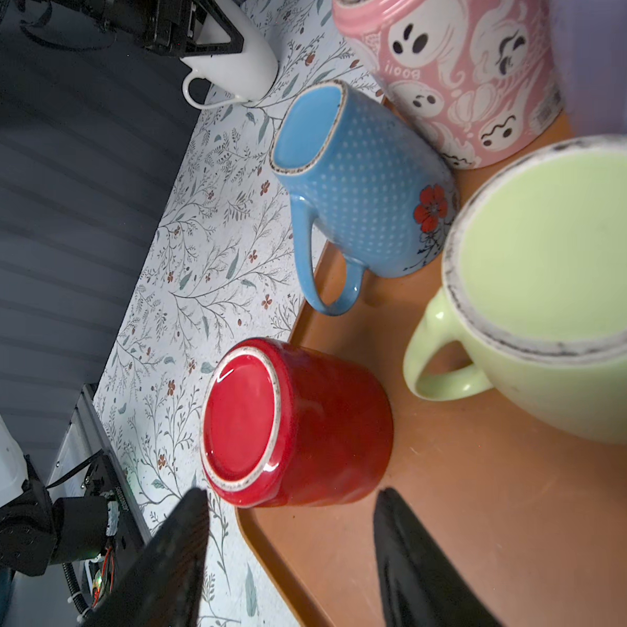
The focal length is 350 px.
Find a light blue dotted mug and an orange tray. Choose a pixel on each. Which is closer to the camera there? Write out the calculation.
Light blue dotted mug: at (367, 181), depth ≈ 18.0 cm
Orange tray: at (583, 532), depth ≈ 14.5 cm
Compare the depths: 14.5 < 18.0
Closer to the camera: orange tray
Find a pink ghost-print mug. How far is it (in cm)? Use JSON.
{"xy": [457, 59], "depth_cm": 15.9}
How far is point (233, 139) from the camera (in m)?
0.49
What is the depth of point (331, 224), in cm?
20.3
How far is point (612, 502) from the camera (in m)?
0.14
